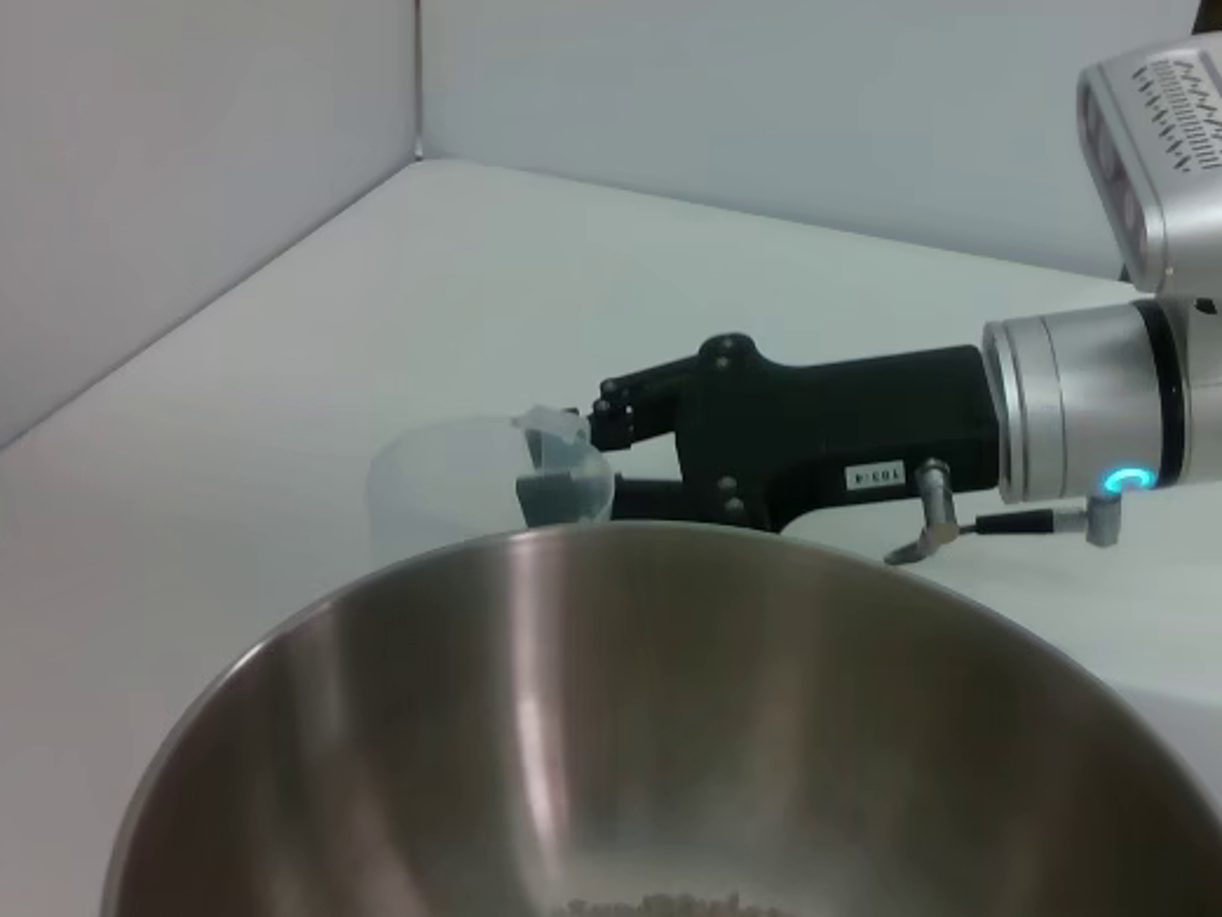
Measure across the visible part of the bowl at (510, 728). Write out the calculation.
True span: about 22.3 cm
Opposite edges: (137, 795), (1204, 795)
Apparent span = 1204 - 137 = 1067 px
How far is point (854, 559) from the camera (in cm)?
37.5
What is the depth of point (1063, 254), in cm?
74.8
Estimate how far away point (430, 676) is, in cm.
36.2
